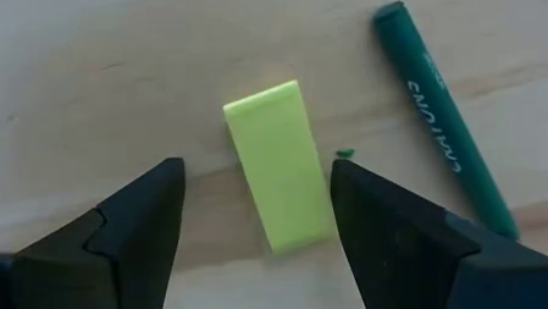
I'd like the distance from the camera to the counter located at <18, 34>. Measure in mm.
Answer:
91 mm
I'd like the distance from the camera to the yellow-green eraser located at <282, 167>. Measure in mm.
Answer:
101 mm
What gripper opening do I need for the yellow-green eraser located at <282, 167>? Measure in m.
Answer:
0.02 m
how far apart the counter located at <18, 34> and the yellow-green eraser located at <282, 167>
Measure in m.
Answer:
0.07 m
